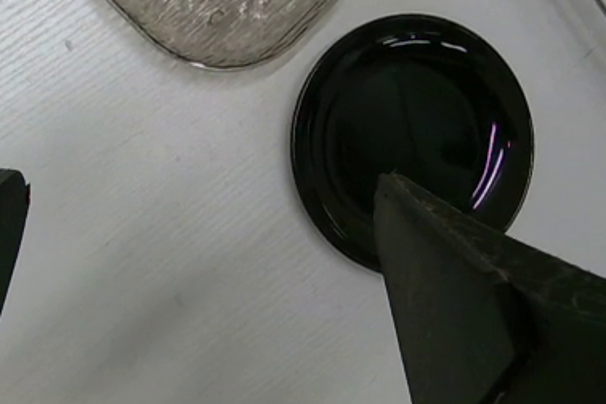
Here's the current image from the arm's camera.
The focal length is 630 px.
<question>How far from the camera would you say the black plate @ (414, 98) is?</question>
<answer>From where the picture was taken, the black plate is about 36.5 centimeters away.</answer>
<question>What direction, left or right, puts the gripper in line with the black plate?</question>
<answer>Relative to the gripper, the black plate is on the right.</answer>
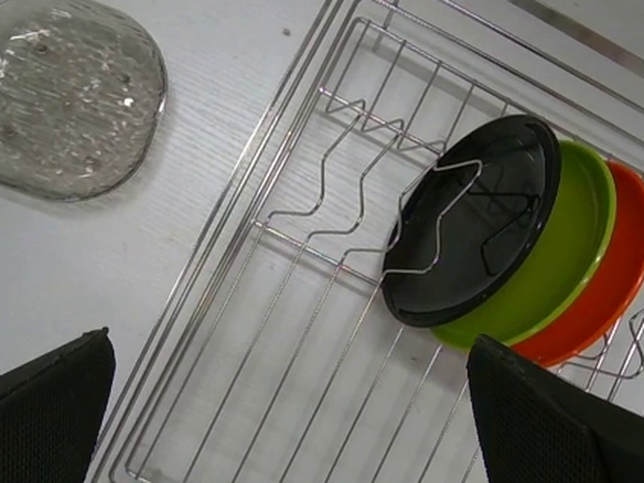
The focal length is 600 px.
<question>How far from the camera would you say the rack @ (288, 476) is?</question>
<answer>From where the picture was taken, the rack is about 43.9 centimeters away.</answer>
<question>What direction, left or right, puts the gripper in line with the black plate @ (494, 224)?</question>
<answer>Relative to the gripper, the black plate @ (494, 224) is on the right.</answer>
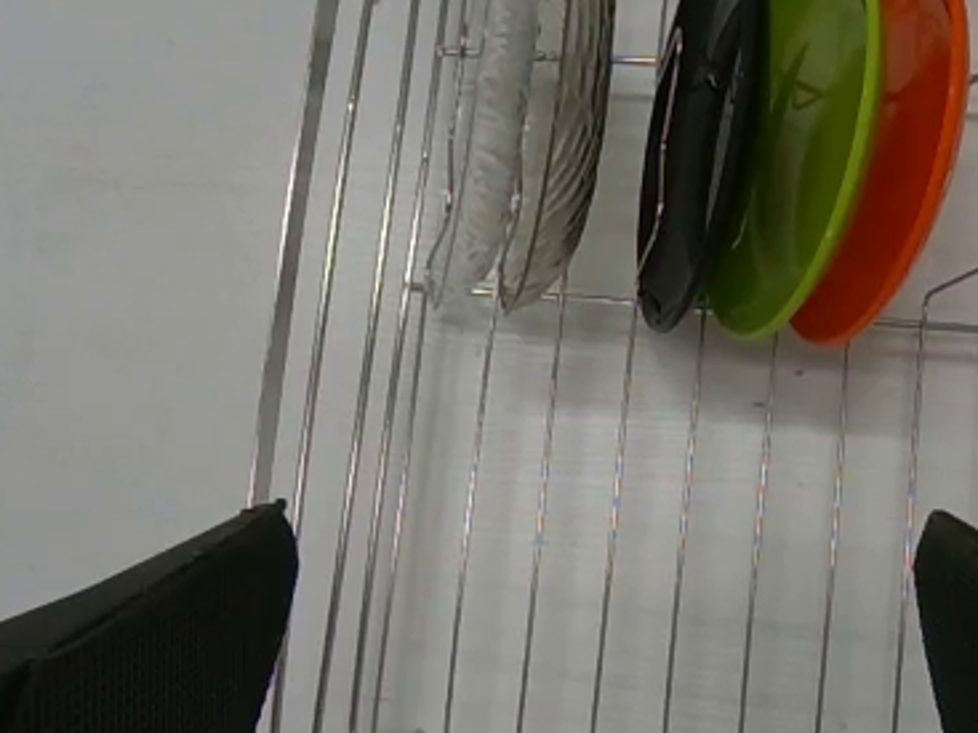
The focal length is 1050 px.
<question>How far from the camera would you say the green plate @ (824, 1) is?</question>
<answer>From where the picture was taken, the green plate @ (824, 1) is about 35.2 centimeters away.</answer>
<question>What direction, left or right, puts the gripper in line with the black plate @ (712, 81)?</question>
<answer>Relative to the gripper, the black plate @ (712, 81) is on the right.</answer>
